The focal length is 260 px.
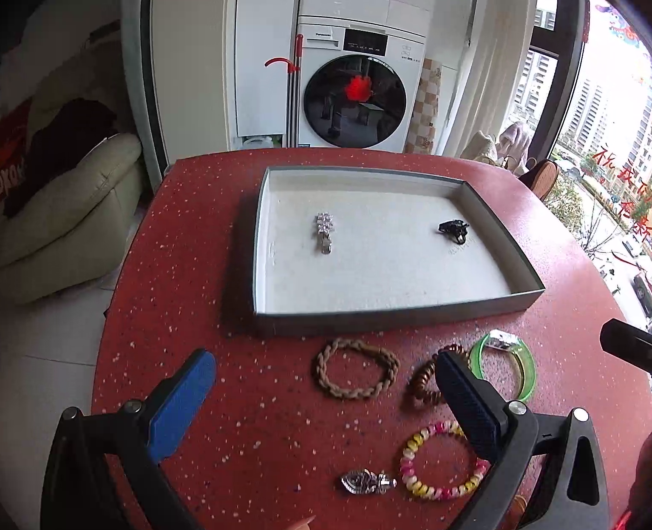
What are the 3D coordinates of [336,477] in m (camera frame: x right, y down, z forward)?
(0.007, 0.137, 0.129)

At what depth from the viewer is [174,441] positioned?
60 mm

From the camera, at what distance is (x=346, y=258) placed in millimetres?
255

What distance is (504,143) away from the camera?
0.740 meters

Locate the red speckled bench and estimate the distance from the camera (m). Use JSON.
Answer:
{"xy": [244, 409], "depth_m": 0.156}

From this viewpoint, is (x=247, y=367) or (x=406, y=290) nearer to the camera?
(x=247, y=367)

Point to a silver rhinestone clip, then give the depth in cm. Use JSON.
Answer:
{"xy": [323, 232], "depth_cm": 27.2}

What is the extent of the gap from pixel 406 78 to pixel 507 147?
0.594 meters

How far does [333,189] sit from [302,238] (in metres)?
0.104

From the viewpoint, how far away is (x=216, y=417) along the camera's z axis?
0.489ft

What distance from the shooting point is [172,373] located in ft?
0.543

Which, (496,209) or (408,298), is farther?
(496,209)

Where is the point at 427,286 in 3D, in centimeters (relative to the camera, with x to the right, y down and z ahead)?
(9.8, 2.1, 24.0)

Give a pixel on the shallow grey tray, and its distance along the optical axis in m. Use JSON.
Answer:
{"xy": [389, 316], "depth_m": 0.187}

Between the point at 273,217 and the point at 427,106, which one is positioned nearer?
the point at 273,217

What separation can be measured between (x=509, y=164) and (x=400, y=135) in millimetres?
615

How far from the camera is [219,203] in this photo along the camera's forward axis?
31.2 centimetres

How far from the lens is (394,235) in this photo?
28.6cm

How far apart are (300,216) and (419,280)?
149 millimetres

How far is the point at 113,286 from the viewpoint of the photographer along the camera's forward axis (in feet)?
2.594

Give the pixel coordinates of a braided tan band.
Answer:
(354, 374)
